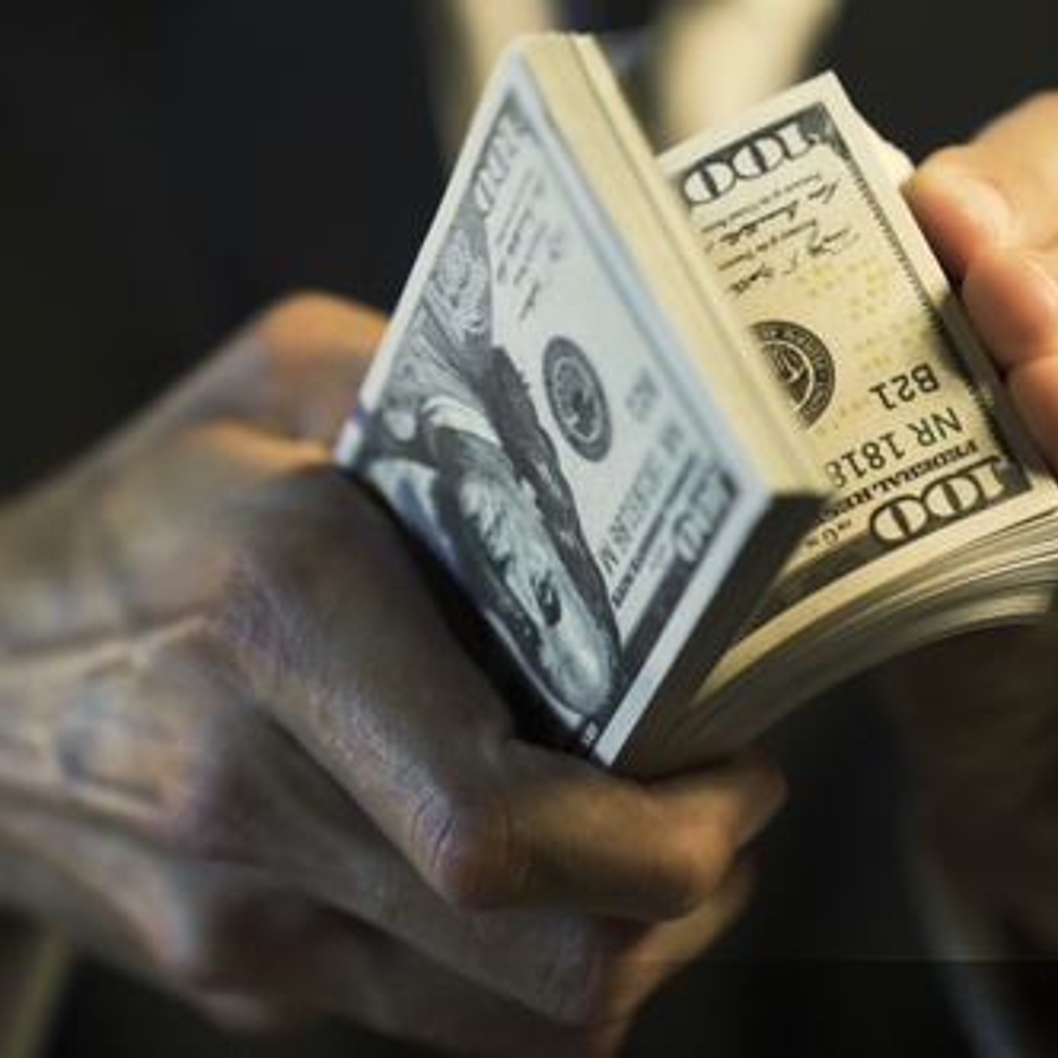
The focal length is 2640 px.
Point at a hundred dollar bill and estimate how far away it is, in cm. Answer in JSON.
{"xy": [578, 409], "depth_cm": 34.5}
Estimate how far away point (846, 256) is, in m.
0.350
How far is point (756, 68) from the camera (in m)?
0.494
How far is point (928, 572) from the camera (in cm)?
35.3
